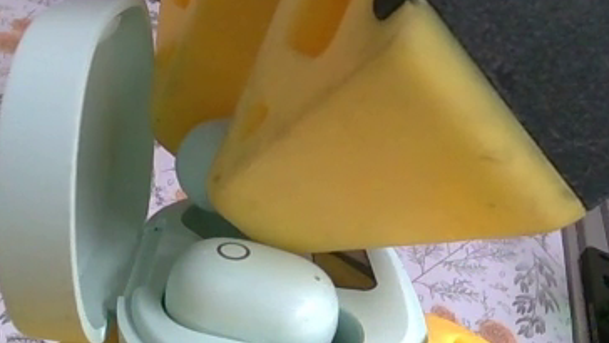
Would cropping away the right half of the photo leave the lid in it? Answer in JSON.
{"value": "yes"}
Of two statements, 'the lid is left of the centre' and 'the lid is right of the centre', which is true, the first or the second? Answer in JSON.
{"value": "the first"}
